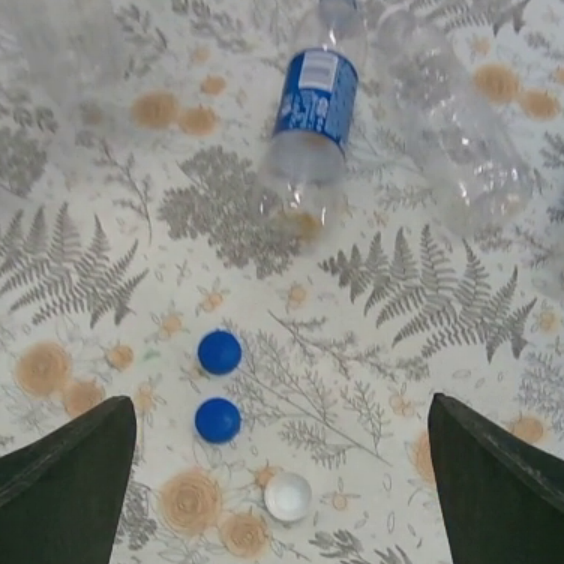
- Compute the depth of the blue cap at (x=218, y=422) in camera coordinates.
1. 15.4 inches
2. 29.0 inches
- 1. 15.4 inches
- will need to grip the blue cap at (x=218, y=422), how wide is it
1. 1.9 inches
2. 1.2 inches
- 2. 1.2 inches
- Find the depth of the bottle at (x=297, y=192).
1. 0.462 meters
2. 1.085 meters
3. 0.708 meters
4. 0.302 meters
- 1. 0.462 meters
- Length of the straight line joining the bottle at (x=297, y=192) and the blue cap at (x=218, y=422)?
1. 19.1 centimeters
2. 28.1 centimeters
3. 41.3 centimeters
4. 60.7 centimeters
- 1. 19.1 centimeters
